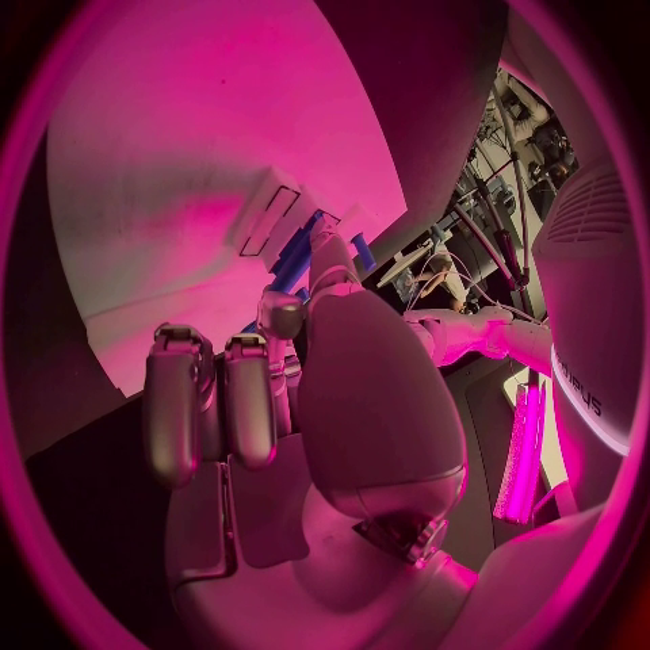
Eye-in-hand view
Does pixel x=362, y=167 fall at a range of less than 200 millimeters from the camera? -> yes
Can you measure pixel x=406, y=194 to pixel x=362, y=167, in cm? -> 15
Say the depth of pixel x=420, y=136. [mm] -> 126
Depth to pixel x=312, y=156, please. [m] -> 0.10
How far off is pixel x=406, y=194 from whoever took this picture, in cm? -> 23
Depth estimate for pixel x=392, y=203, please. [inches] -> 9
